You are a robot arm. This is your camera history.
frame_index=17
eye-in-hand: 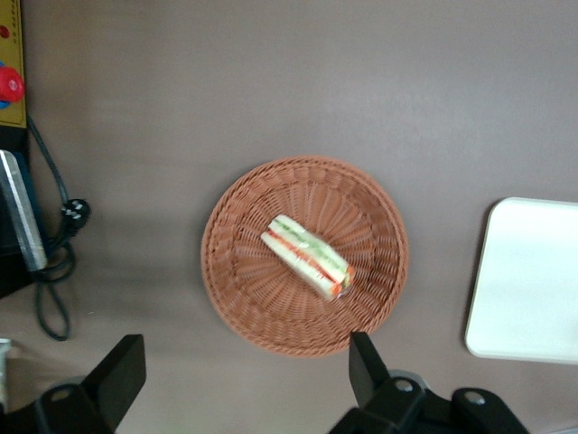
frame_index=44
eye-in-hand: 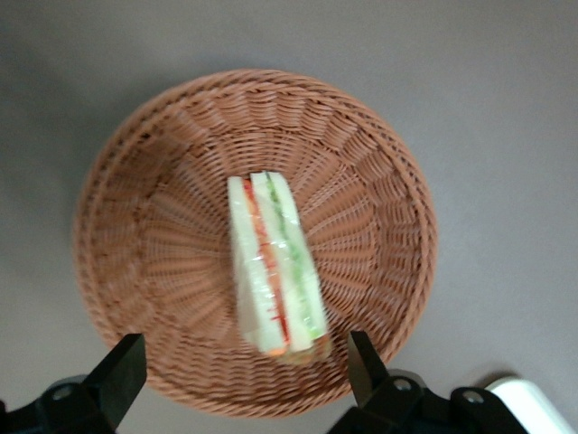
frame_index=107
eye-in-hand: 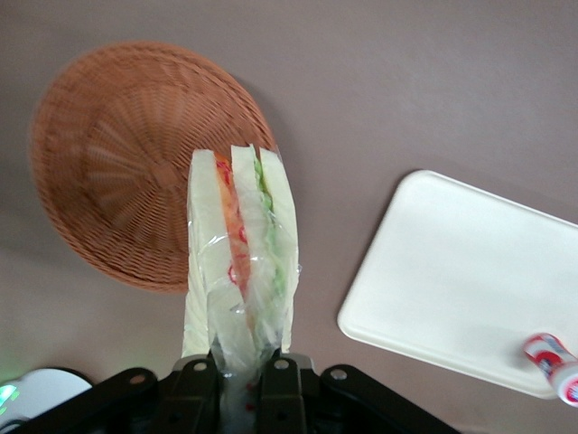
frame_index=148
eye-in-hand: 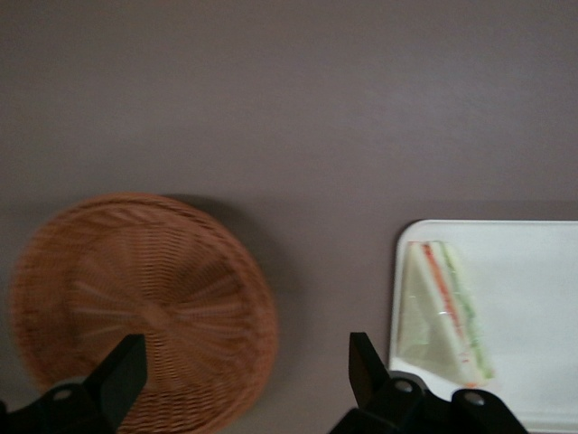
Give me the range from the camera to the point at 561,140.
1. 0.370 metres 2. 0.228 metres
1. 0.370 metres

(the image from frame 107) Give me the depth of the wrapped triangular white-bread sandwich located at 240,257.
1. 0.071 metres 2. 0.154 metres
2. 0.154 metres

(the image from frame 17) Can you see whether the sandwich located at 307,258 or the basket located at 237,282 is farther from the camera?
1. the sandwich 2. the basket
2. the basket

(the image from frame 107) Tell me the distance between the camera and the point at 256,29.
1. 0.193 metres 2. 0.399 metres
2. 0.399 metres

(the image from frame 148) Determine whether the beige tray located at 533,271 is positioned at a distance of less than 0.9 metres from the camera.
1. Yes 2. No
1. Yes

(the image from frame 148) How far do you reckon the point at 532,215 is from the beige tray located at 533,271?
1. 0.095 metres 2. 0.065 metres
2. 0.065 metres

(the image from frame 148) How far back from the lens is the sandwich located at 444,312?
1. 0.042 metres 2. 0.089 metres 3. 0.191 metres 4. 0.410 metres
4. 0.410 metres

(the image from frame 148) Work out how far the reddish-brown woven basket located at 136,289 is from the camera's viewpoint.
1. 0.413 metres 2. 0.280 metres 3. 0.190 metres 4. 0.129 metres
1. 0.413 metres

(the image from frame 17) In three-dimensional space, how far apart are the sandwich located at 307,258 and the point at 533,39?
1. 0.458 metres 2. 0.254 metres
1. 0.458 metres

